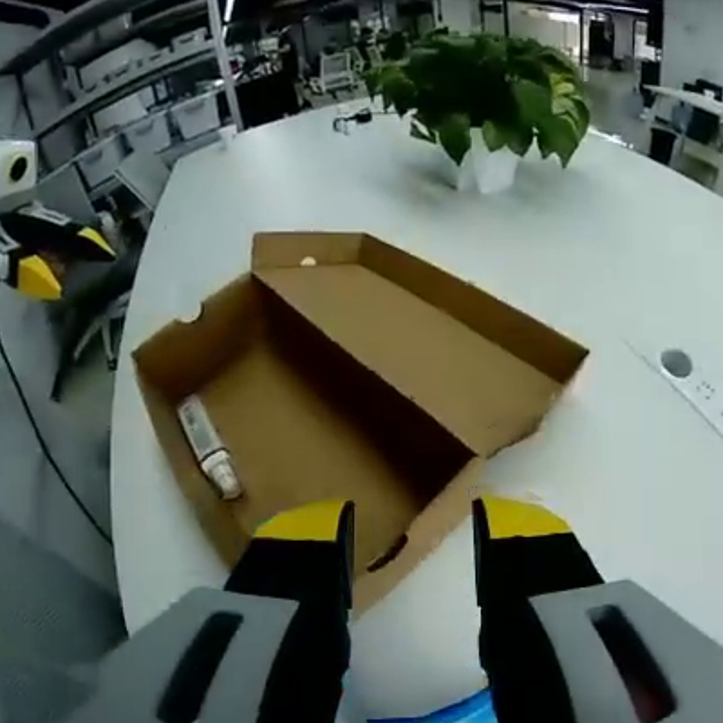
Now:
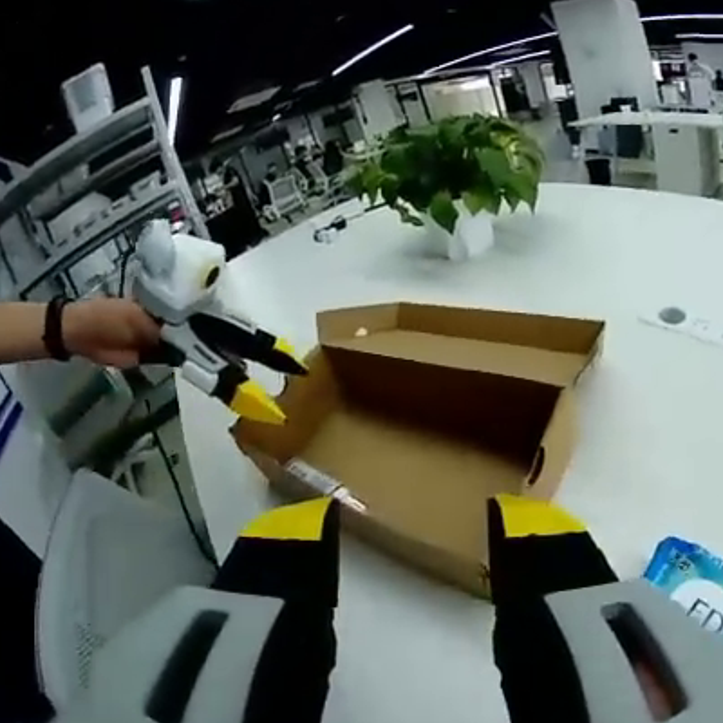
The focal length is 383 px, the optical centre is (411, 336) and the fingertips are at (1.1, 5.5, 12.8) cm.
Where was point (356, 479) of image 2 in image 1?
[246, 443]
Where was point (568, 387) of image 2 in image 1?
[482, 455]
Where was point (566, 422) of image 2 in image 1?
[466, 490]
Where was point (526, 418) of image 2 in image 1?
[435, 459]
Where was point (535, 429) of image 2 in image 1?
[438, 480]
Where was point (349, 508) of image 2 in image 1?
[213, 481]
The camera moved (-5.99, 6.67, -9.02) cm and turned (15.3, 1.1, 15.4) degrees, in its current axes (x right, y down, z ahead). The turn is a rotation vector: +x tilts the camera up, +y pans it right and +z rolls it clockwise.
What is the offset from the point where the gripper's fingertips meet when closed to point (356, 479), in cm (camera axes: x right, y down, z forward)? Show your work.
Same point in image 1: (246, 443)
Lens distortion: large, but it mostly cancels out here
With the camera's turn undone = (246, 443) rotated by (-15.3, -1.1, -15.4) degrees = (268, 616)
Disparity in y = 616 - 479 = 137 px
Pixels from centre = 616 - 336 = 280 px
Depth = (focal length · move down - pixels from centre · move ahead) / disparity = (383 · 6.67 - 280 · (-9.02)) / 137 = (2554.61 - (-2525.6)) / 137 = 5080.21 / 137 = 37.1 cm
Right of the camera ≈ -5.6 cm
Down from the camera ≈ 14.8 cm
From the fingertips = (right, down, depth) - fingertips = (-5.6, 14.8, 37.1) - (1.1, 5.5, 12.8) = (-6.7, 9.3, 24.3) cm
Would closing now pinch that exact spot? no
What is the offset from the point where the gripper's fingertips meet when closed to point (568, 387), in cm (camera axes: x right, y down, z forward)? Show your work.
Same point in image 1: (482, 455)
Lens distortion: small
With the camera's turn undone = (482, 455) rotated by (-15.3, -1.1, -15.4) degrees = (530, 552)
Disparity in y = 552 - 387 = 165 px
Pixels from centre = 552 - 336 = 216 px
Depth = (focal length · move down - pixels from centre · move ahead) / disparity = (383 · 6.67 - 216 · (-9.02)) / 165 = (2554.61 - (-1948.32)) / 165 = 4502.93 / 165 = 27.3 cm
Right of the camera ≈ 12.0 cm
Down from the camera ≈ 3.9 cm
From the fingertips = (right, down, depth) - fingertips = (12.0, 3.9, 27.3) - (1.1, 5.5, 12.8) = (10.9, -1.6, 14.5) cm
Would closing now pinch that exact spot? no
